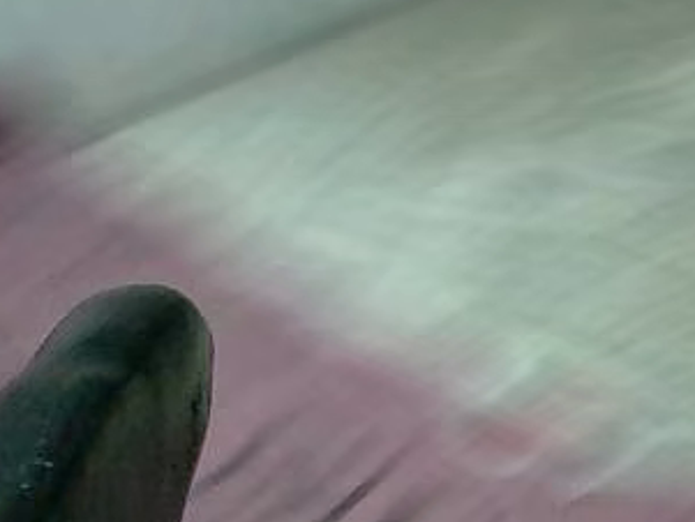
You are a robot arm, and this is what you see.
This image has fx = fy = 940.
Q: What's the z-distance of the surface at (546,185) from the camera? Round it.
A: Estimated at 63 cm.
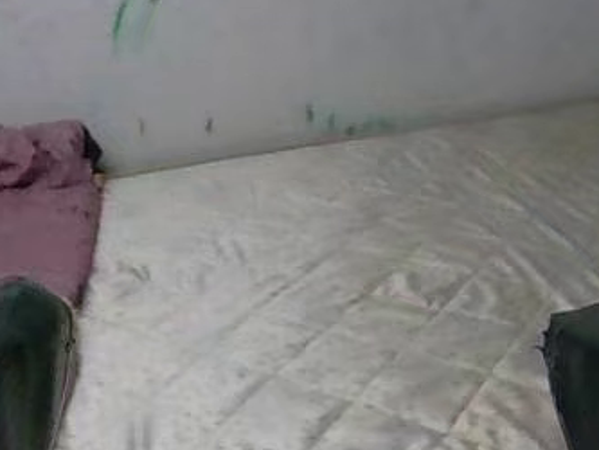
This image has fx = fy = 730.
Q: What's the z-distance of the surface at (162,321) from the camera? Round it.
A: Estimated at 89 cm.
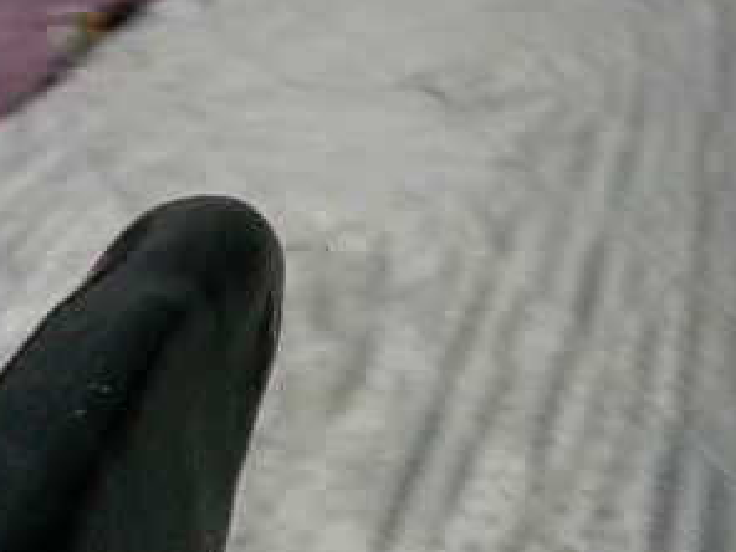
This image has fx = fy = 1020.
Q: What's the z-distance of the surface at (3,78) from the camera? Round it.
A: Estimated at 101 cm.
